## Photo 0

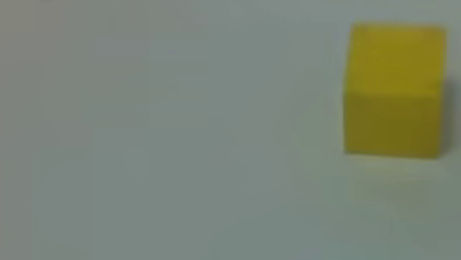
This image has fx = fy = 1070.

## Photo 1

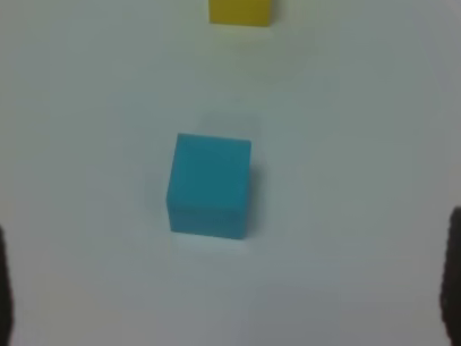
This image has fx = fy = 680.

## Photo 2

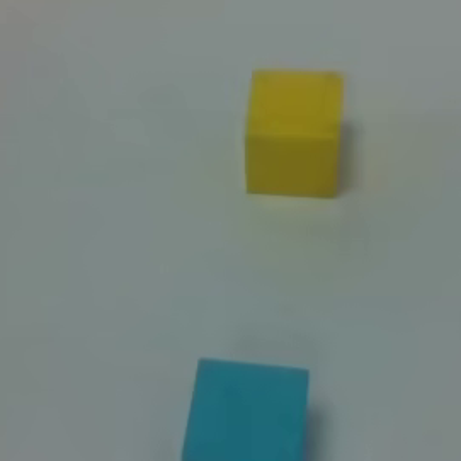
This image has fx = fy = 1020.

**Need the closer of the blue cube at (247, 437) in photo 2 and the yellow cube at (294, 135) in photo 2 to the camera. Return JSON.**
{"result": "blue cube"}

